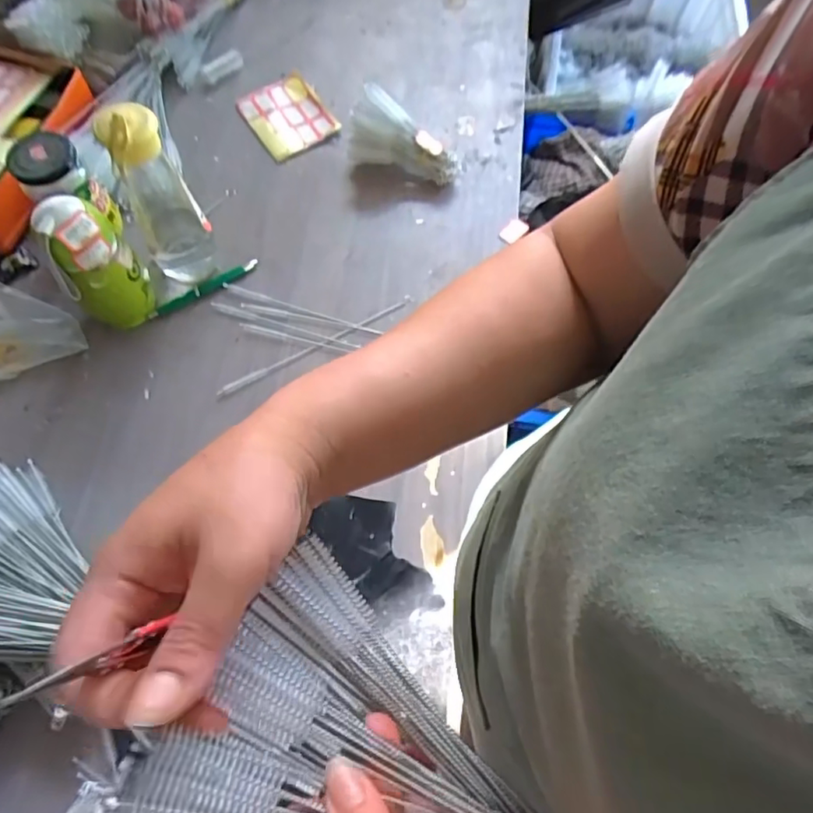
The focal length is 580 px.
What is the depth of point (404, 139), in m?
0.689
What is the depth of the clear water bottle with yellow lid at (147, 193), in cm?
58.2
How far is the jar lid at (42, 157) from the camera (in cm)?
58.3
